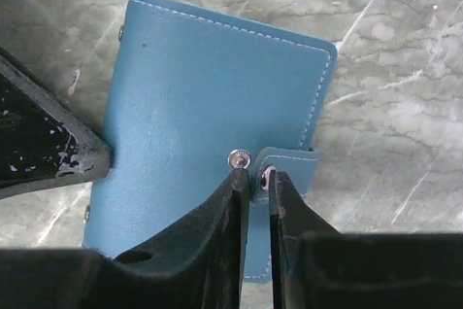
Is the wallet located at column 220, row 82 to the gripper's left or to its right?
left
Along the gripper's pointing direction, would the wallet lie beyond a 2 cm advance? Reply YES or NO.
YES
